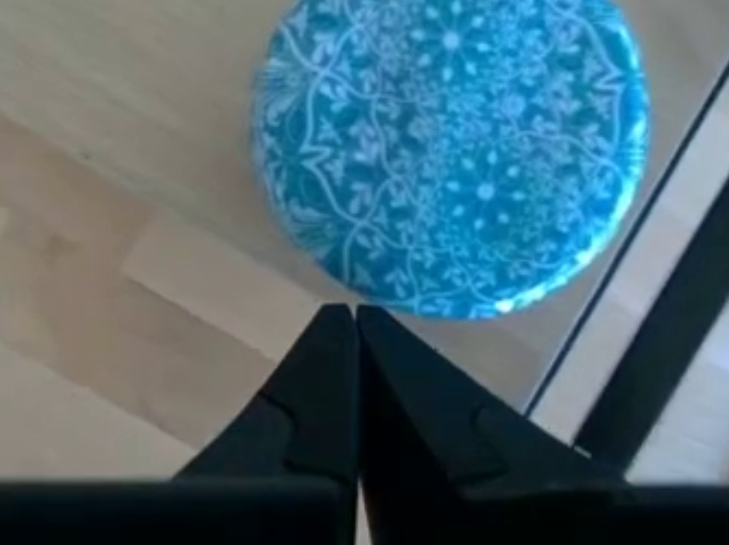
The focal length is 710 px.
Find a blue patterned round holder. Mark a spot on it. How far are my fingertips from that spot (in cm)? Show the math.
Where the fingertips would meet: at (360, 335), depth: about 10.9 cm
Blue patterned round holder: at (452, 110), depth: about 10.7 cm
Ahead = object depth - fingertip depth = 10.7 - 10.9 = -0.2 cm
Right of the fingertips: about 1.4 cm
Down from the fingertips: about -3.4 cm
Distance = sqrt(ahead^2 + right^2 + down^2) = sqrt((-0.2)^2 + 1.4^2 + (-3.4)^2) = 3.7 cm
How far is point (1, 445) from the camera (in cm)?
28.3
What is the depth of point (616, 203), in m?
0.11
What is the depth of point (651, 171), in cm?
15.2
